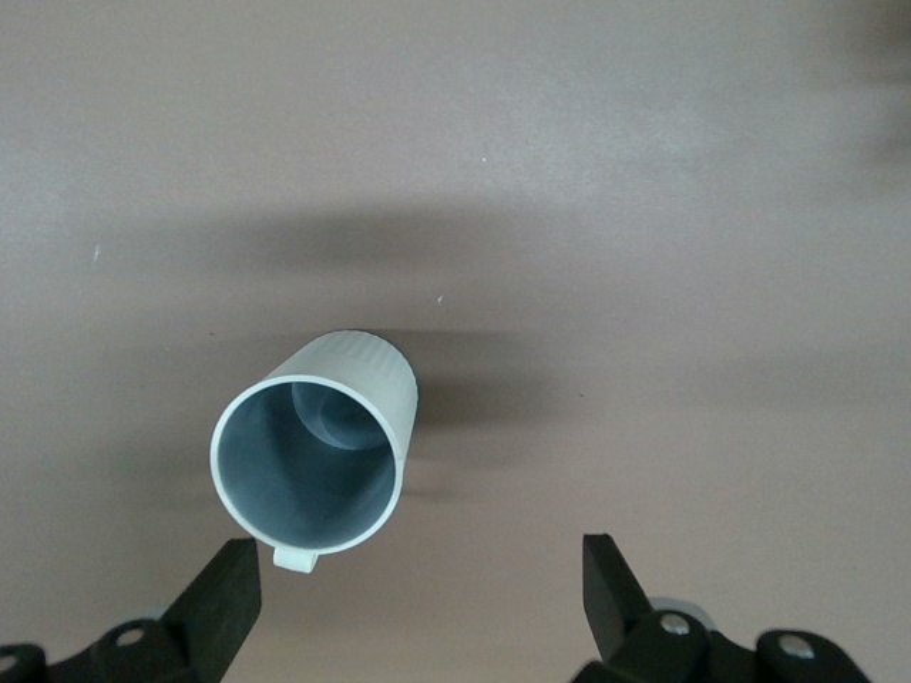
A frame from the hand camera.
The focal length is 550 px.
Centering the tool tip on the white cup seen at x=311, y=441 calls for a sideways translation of 7.5cm to the left.
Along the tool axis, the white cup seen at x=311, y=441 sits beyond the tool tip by 16.1cm.
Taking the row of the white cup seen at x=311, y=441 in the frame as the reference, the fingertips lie below it.
